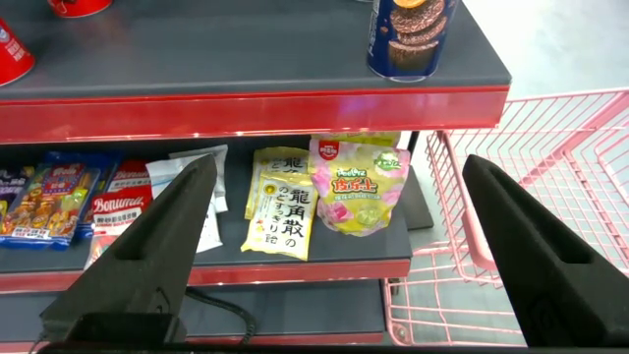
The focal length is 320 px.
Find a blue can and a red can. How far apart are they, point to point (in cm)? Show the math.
Blue can: at (409, 21), depth ≈ 24.7 cm
Red can: at (16, 58), depth ≈ 29.7 cm
Offset in the image plane ≈ 34.7 cm
Depth offset = 29.7 - 24.7 = 5.0 cm
Straight-line distance = sqrt(offset in the image plane^2 + depth offset^2) = sqrt(34.7^2 + 5.0^2) = 35.1 cm
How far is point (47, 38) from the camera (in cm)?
35.7
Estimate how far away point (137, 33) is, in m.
0.36
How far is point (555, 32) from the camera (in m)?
2.03
